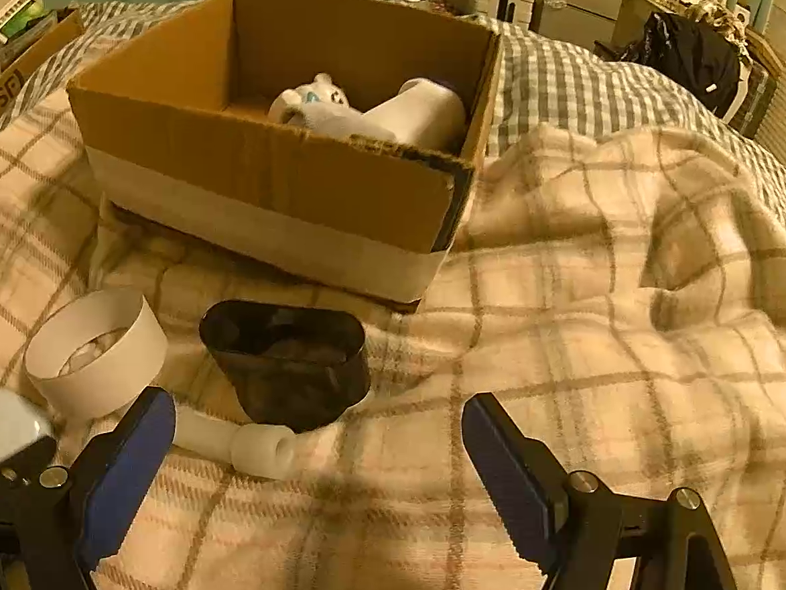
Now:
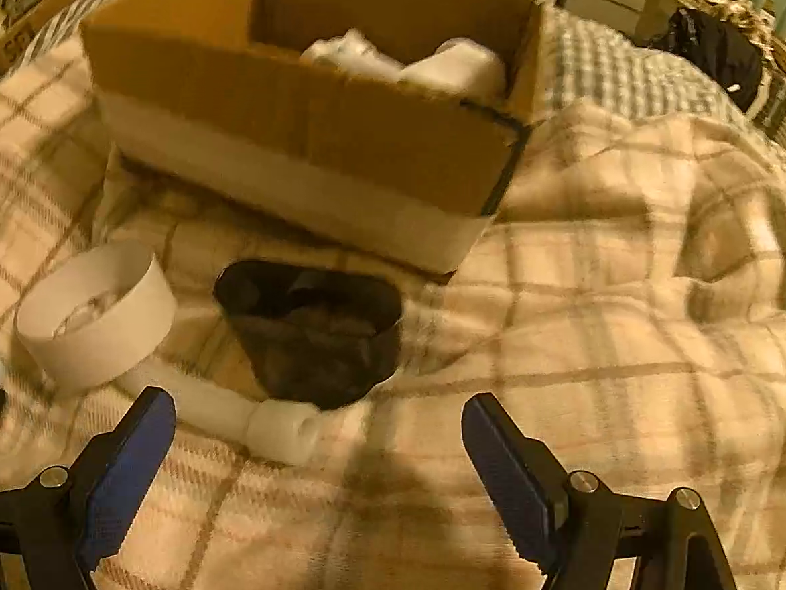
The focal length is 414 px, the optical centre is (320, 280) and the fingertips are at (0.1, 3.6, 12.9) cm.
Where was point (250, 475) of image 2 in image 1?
[236, 489]
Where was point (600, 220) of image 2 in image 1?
[561, 240]
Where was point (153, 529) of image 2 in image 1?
[152, 535]
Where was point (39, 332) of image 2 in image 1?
[45, 372]
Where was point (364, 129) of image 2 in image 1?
[323, 181]
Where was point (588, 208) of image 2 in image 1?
[550, 230]
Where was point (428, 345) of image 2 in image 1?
[396, 369]
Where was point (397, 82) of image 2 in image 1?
[350, 135]
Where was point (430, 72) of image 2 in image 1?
[391, 114]
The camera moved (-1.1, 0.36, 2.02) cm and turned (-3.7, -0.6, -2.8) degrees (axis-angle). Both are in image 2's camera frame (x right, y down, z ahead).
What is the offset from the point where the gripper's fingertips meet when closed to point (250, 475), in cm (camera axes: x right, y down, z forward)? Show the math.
Same point in image 1: (236, 489)
Lens distortion: too large to triangulate
Estimated depth ≈ 13.1 cm
Right of the camera ≈ -2.4 cm
Down from the camera ≈ 6.8 cm
Offset = (right, down, depth) - fingertips = (-2.4, 6.8, 13.1) - (0.1, 3.6, 12.9) = (-2.5, 3.2, 0.2) cm
Between the fingers? no
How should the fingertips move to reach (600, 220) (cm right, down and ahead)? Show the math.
Same point in image 1: (561, 240)
Lens distortion: too large to triangulate
Estimated depth ≈ 20.1 cm
Right of the camera ≈ 16.4 cm
Down from the camera ≈ -3.6 cm
Offset = (right, down, depth) - fingertips = (16.4, -3.6, 20.1) - (0.1, 3.6, 12.9) = (16.3, -7.2, 7.2) cm
Between the fingers? no
